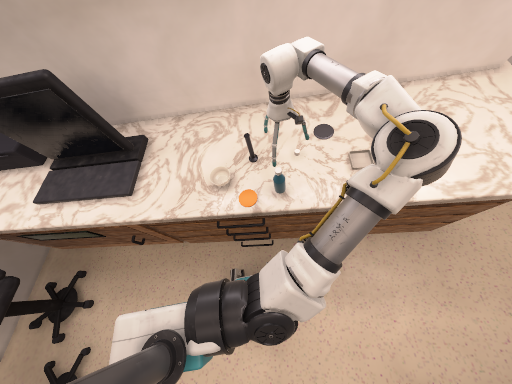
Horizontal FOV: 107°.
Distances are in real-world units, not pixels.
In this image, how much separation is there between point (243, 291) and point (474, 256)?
203.5 centimetres

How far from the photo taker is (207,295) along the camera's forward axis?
378mm

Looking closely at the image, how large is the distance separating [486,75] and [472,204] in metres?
0.723

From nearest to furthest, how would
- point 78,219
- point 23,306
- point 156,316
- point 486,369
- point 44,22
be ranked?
point 156,316 → point 44,22 → point 78,219 → point 486,369 → point 23,306

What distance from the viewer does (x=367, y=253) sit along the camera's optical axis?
62.56 inches

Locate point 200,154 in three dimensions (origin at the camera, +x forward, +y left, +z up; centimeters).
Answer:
(114.3, 33.2, 22.4)

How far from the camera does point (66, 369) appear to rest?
1.576 metres

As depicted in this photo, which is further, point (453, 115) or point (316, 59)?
point (453, 115)

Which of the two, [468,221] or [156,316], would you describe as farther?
[468,221]

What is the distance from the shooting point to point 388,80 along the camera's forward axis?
0.311m

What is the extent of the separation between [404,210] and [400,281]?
76.0cm

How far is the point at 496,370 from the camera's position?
119.6cm

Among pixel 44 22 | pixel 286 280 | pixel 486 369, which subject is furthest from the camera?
pixel 486 369

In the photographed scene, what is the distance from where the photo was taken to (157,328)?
0.382 m

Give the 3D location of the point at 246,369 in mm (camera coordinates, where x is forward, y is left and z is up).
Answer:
(1392, 69, -1293)

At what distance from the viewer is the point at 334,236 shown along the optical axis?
31.8 centimetres

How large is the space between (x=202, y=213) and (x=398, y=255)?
1590 mm

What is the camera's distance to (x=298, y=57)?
1.485 ft

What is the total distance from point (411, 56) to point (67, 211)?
2.093 m

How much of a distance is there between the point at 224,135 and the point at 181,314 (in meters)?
0.992

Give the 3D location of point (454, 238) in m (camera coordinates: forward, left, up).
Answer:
(1.536, -1.595, -0.374)

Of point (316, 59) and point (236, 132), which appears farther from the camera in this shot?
point (236, 132)

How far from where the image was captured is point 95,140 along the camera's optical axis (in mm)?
1052
